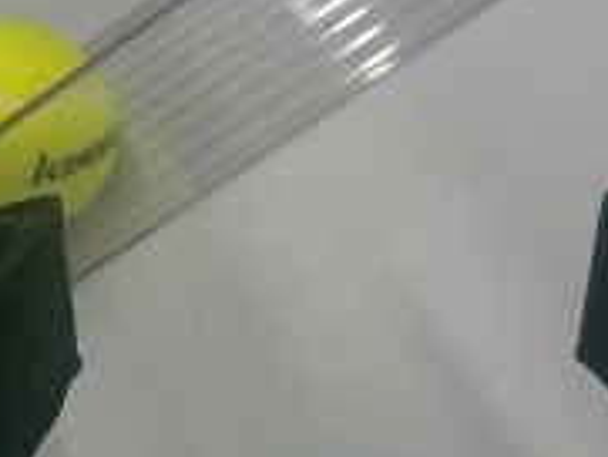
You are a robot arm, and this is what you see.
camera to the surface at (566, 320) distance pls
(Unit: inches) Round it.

8 in.

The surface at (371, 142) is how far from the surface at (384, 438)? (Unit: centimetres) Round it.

9 cm.

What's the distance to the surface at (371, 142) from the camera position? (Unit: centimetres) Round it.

24 cm.

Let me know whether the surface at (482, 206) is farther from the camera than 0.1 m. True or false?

True.

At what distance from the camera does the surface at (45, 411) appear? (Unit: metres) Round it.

0.09 m.

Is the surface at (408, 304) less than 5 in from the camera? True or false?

False.

